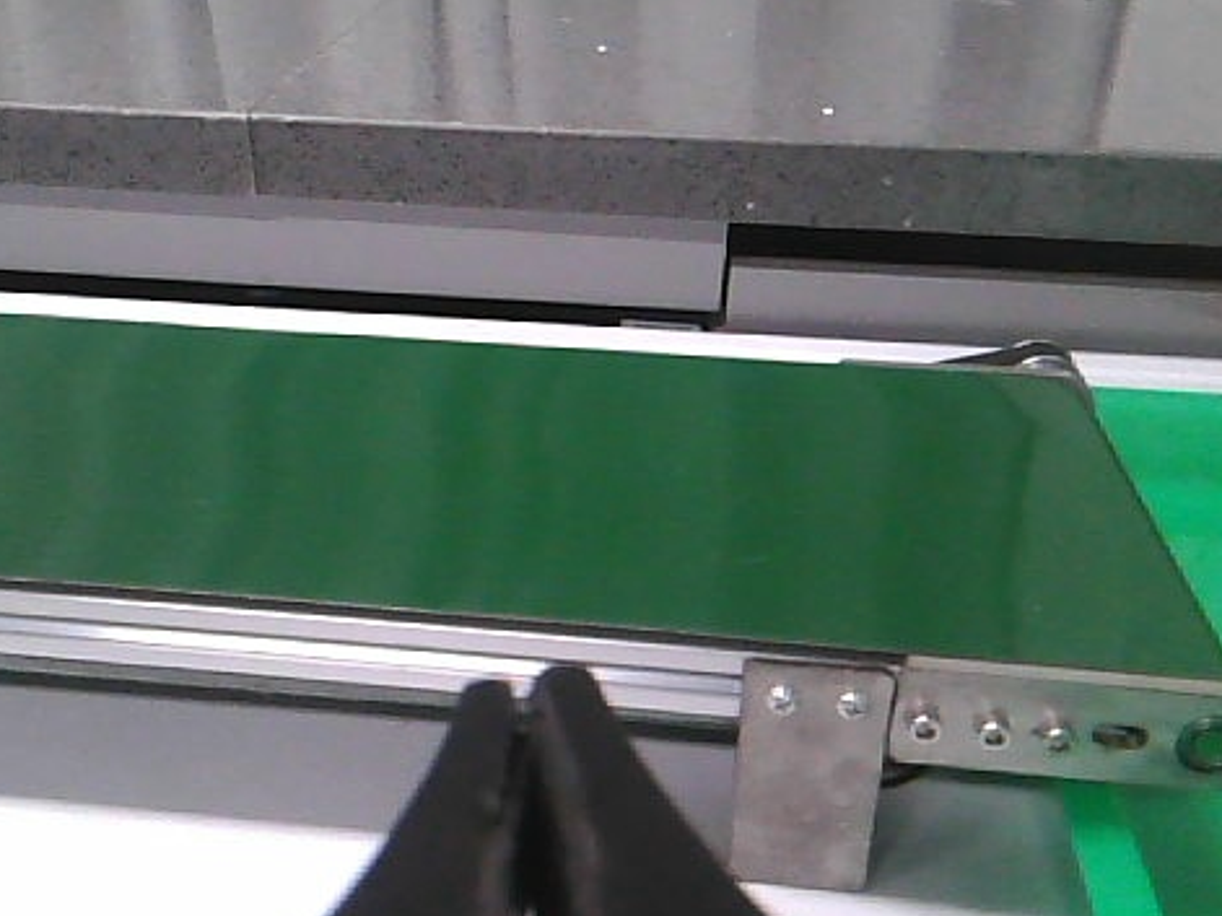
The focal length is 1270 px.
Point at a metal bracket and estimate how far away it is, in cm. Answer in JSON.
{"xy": [815, 717], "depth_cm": 29.8}
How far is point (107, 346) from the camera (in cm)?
43.3
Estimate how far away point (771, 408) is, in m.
0.398
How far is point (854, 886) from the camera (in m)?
0.322
